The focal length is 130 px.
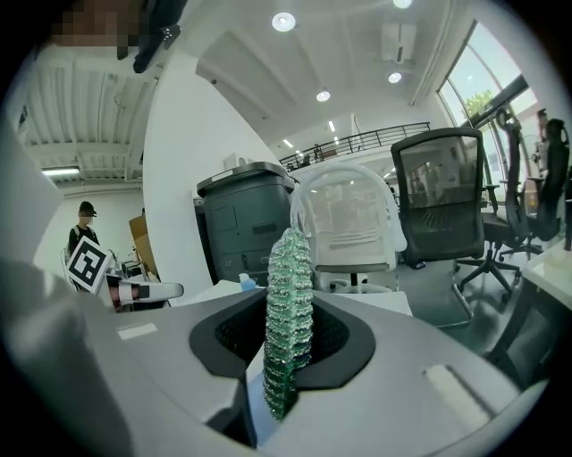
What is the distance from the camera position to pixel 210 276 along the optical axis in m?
0.711

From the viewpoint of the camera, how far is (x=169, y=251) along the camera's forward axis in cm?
54.6

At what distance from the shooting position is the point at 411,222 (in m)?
0.537

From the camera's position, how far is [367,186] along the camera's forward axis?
1.867 ft

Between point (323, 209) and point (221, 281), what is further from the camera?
point (323, 209)

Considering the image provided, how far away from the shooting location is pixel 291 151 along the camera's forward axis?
5888 millimetres

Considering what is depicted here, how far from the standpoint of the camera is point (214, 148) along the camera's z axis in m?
1.761

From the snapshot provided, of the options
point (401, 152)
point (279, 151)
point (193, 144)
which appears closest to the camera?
point (401, 152)

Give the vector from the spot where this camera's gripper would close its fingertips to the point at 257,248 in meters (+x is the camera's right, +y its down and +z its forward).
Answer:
(-0.138, 0.072, 0.555)

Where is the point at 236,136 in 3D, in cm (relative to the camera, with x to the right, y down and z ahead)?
(-95.6, -166.8, 220.9)

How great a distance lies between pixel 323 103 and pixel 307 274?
616.1 centimetres

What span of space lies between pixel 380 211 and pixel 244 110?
5954mm

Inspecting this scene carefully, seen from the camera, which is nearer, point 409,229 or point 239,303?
point 239,303

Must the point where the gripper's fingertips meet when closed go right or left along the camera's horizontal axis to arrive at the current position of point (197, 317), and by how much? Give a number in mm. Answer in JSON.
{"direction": "left", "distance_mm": 40}

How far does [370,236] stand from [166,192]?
43.71 inches

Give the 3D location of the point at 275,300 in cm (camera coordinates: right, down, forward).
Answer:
(-0.7, 4.8, 7.8)

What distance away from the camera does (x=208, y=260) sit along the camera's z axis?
2.451 ft

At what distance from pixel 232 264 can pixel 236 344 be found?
2.334 ft

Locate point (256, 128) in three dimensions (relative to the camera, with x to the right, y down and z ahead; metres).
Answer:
(-1.340, -4.145, 5.099)

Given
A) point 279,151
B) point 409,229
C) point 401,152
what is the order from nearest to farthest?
point 401,152 < point 409,229 < point 279,151

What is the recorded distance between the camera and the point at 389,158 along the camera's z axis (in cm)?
414.5

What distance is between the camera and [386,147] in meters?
4.037

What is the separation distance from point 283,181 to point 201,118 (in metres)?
2.079

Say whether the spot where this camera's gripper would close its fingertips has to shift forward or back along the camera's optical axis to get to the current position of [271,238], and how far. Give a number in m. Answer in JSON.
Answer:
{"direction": "forward", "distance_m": 0.544}

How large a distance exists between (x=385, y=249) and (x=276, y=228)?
578 mm

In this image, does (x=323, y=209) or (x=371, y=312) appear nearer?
(x=371, y=312)

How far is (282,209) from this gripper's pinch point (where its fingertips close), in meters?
0.576
